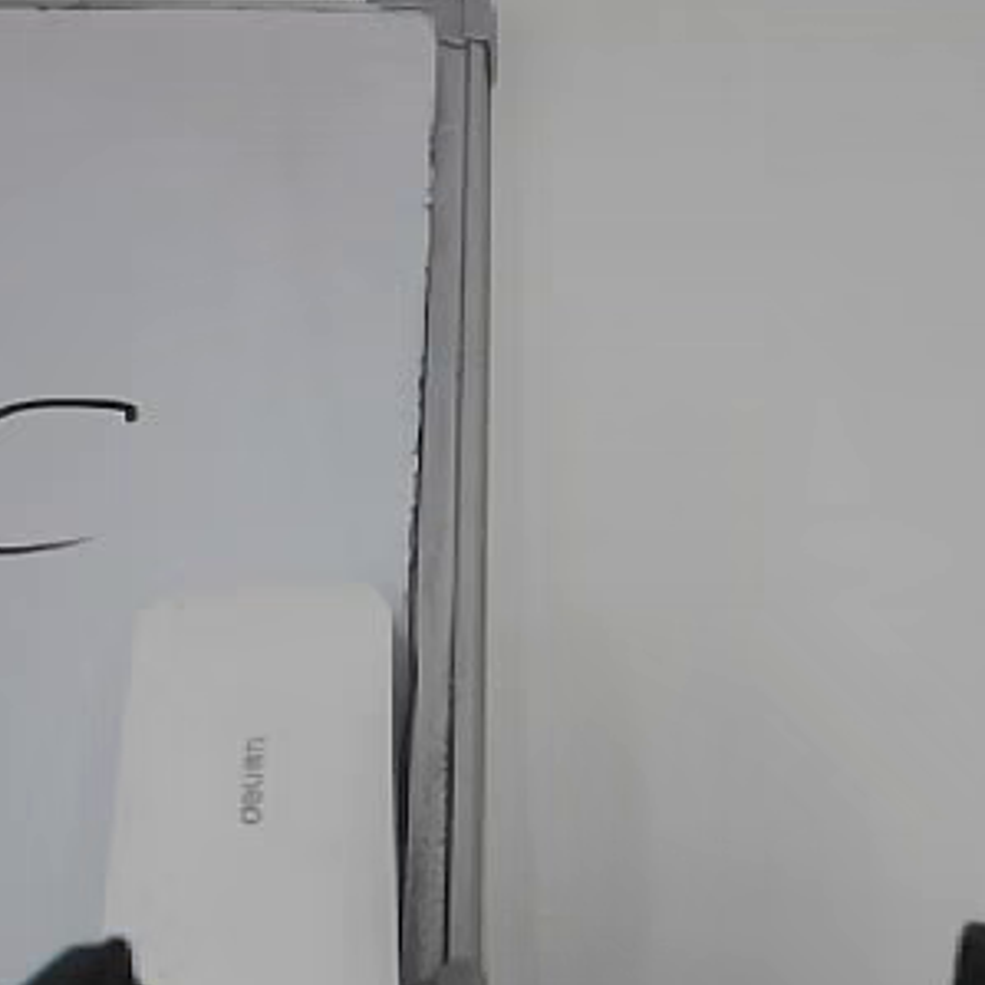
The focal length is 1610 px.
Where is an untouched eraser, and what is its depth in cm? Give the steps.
Pixel: (268, 841)
Edge pixels: (111, 845), (401, 850)
Apparent size = sqrt((401 - 111)^2 + (850 - 845)^2) = 290 px
Actual size ≈ 6.5 cm
Depth = focal length * actual size / apparent size = 1610 * 6.5 / 290 = 36.1 cm
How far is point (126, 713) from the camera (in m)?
0.383
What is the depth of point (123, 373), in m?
0.471
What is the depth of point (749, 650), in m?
0.421
